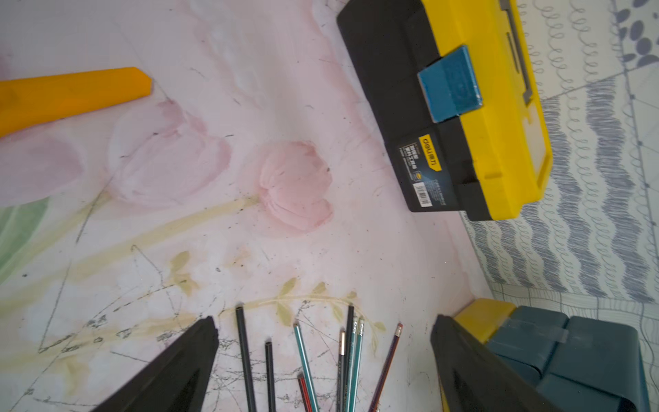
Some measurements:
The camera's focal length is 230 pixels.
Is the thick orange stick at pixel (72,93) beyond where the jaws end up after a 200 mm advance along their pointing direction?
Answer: No.
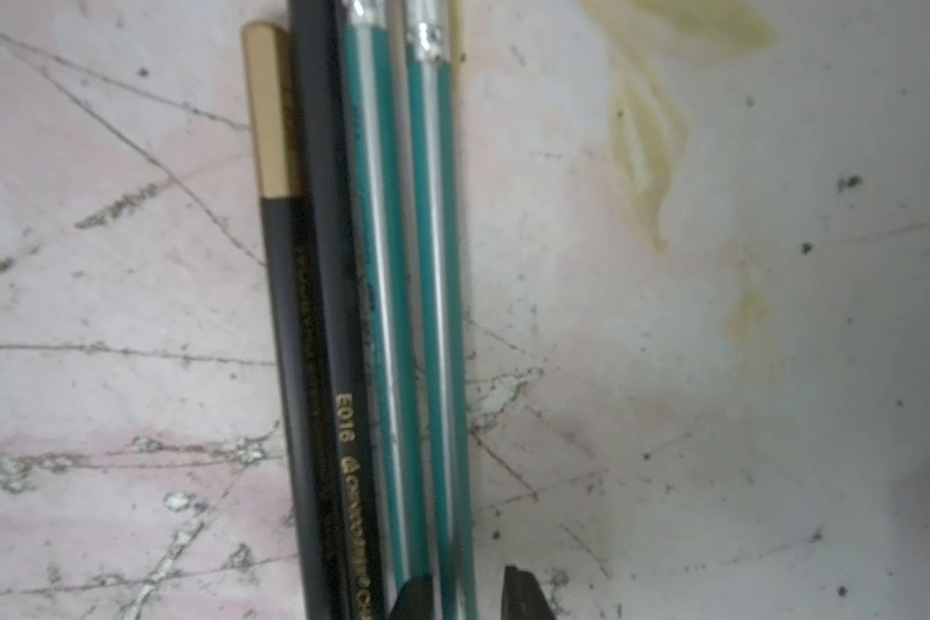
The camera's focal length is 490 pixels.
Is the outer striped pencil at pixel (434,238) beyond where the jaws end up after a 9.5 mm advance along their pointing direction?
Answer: Yes.
